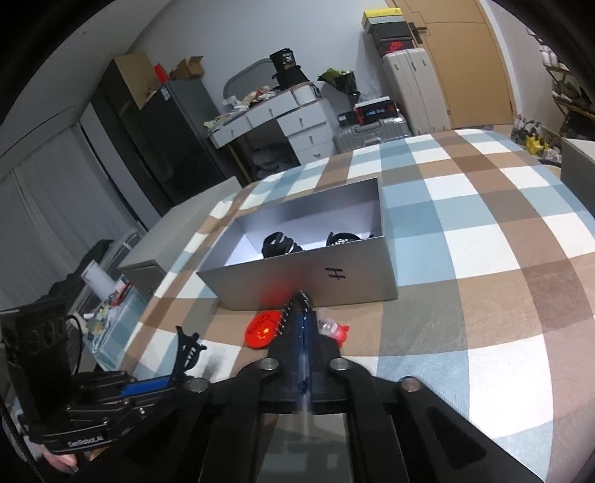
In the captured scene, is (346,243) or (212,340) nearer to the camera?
(346,243)

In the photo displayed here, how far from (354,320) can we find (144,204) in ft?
10.361

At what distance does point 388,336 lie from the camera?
0.151 meters

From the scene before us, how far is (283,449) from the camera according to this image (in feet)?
0.374

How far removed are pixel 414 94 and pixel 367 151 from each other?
3.650 ft

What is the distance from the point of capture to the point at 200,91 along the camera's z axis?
1602mm

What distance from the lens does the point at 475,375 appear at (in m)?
0.098

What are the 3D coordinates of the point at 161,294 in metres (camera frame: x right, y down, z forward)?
(-0.268, 0.068, 0.369)

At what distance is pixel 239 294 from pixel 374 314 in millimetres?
128

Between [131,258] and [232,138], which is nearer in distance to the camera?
[131,258]

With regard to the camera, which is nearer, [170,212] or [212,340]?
[212,340]

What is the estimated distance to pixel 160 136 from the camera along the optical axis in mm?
1648

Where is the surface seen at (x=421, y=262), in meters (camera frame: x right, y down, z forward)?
(0.104, 0.004, 0.185)

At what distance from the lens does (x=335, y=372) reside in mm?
77

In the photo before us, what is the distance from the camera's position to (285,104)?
132.4cm

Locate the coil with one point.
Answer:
(297, 300)

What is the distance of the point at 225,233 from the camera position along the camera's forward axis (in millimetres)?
259

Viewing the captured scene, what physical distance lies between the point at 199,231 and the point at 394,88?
5.164 feet
